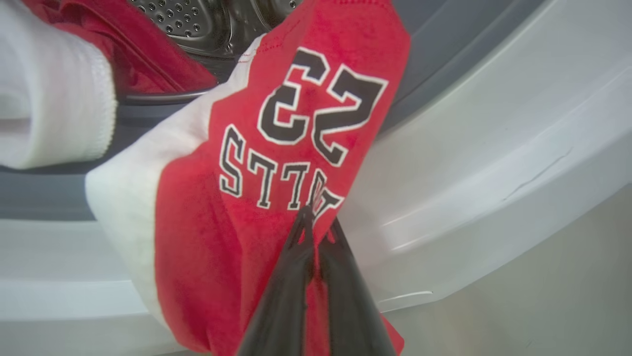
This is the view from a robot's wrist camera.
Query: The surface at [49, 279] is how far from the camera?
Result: Somewhere near 153 mm.
